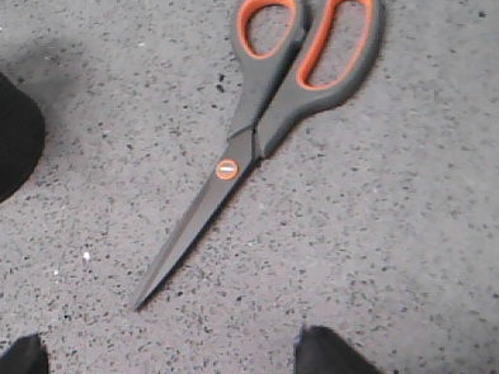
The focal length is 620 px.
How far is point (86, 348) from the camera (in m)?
0.291
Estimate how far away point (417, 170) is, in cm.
27.7
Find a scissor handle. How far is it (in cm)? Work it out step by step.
Location: (297, 100)
Edge pixels: (296, 60), (354, 91)
Apparent span = √((354 - 296)² + (91 - 60)²) = 66 px
Real span ≈ 3.3 cm
Depth = focal length · real span / apparent span = 620 · 3.3 / 66 = 31.0 cm
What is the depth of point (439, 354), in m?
0.245
